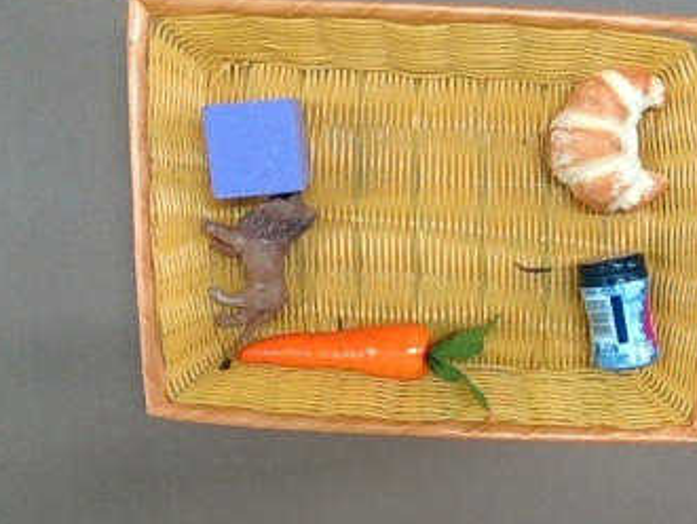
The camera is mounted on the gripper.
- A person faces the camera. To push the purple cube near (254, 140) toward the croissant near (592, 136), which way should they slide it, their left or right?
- Left
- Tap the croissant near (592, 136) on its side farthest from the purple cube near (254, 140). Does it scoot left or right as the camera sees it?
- Left
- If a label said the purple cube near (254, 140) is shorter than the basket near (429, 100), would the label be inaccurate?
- No
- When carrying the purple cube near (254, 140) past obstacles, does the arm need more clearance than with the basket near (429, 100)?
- No
